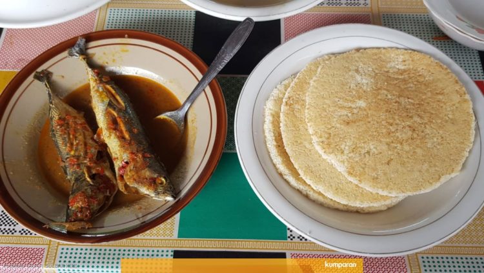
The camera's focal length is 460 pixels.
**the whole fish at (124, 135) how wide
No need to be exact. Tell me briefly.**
roughly 4 cm

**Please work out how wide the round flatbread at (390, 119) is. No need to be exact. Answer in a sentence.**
I'd estimate 15 cm.

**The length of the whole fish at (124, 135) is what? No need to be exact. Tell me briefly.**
Approximately 18 cm.

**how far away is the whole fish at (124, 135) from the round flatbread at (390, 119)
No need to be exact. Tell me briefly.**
26 cm

